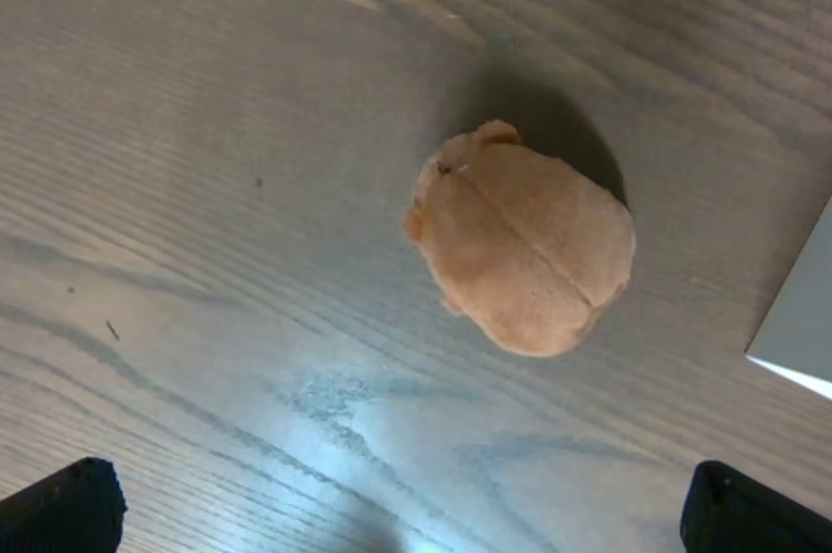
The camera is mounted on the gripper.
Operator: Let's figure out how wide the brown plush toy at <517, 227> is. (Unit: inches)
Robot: 4.1 inches.
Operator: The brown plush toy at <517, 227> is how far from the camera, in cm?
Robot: 24.8 centimetres.
